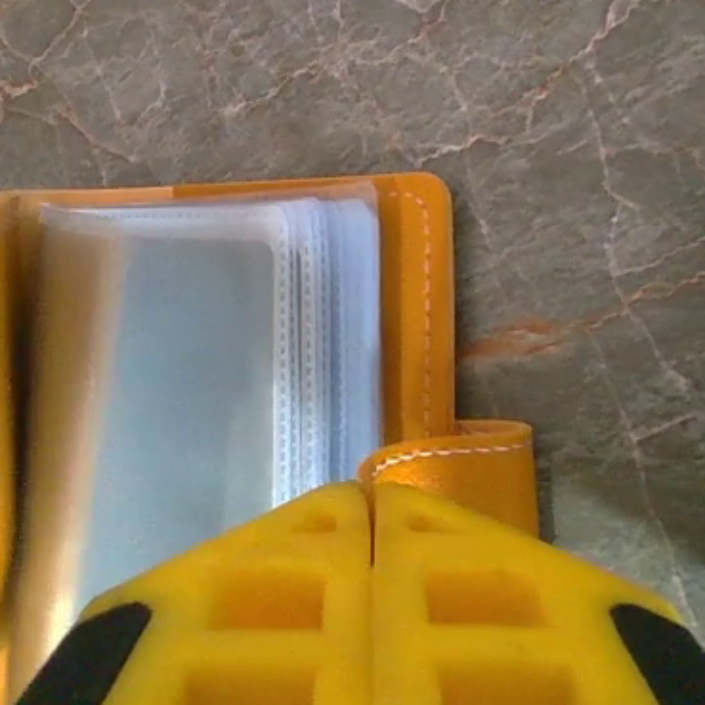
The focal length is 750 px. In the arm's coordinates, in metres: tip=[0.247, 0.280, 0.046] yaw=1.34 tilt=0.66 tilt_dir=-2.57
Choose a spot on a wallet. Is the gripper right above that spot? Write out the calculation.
Wallet: at (474, 463)
Where the gripper would land: (429, 489)
Error right in the picture ~ 0.005 m
Error up in the picture ~ 0.003 m
Picture right, in the arm's axes = (cos(yaw), sin(yaw)) = (cos(1.34), sin(1.34)) = (0.229, 0.973)
Picture up, in the arm's axes = (-sin(yaw), cos(yaw)) = (-0.973, 0.229)
Move = error right * picture right + error up * picture up = 0.005 * (0.229, 0.973) + 0.003 * (-0.973, 0.229) = (-0.002, 0.006) m
Goal = tip + move = (0.247, 0.280) + (-0.002, 0.006) = (0.245, 0.286) m
Distance to move = sqrt((-0.002)**2 + 0.006**2) = 0.006 m
Lined up (within 0.02 m)? 0.006 < 0.02, so yes
